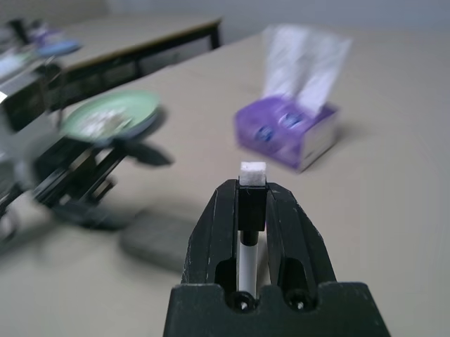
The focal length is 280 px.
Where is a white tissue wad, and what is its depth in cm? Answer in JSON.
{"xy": [305, 56], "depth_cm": 37.6}
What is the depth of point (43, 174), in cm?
26.9
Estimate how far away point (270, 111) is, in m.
0.402
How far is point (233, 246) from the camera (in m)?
0.088
